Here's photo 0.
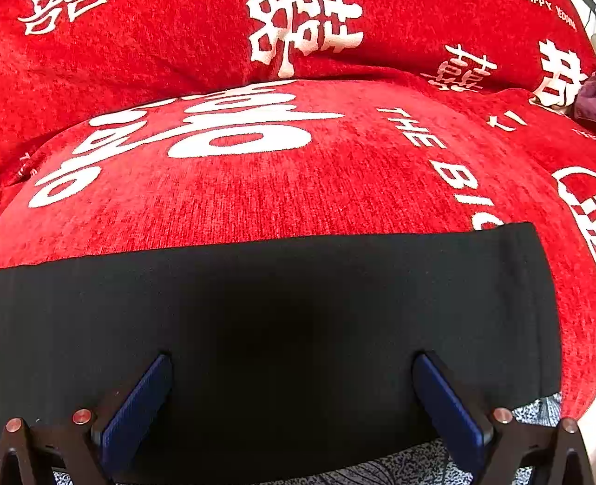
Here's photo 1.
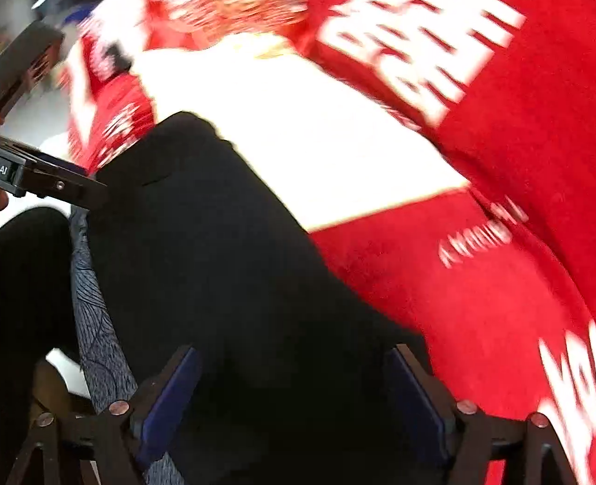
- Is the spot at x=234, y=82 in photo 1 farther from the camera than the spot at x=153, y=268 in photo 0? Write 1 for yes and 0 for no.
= 1
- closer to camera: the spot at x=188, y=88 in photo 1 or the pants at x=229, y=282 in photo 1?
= pants at x=229, y=282 in photo 1
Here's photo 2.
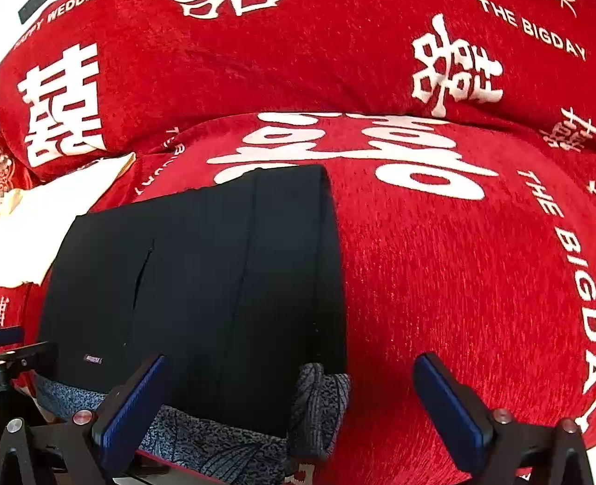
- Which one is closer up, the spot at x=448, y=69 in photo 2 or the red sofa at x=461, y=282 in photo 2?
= red sofa at x=461, y=282 in photo 2
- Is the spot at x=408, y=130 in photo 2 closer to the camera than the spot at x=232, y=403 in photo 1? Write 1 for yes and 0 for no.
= 0
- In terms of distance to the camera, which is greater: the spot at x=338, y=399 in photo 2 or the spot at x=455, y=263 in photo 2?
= spot at x=455, y=263 in photo 2
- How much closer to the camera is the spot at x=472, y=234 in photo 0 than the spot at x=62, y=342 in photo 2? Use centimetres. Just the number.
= 2.6
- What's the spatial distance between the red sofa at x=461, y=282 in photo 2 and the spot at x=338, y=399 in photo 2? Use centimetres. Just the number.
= 13.0
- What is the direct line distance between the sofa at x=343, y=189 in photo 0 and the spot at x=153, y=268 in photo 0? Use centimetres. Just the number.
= 11.3
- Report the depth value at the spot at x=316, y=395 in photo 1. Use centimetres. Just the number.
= 13.2
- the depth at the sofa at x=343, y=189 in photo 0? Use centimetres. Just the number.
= 16.7
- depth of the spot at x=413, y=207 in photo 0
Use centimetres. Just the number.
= 15.6
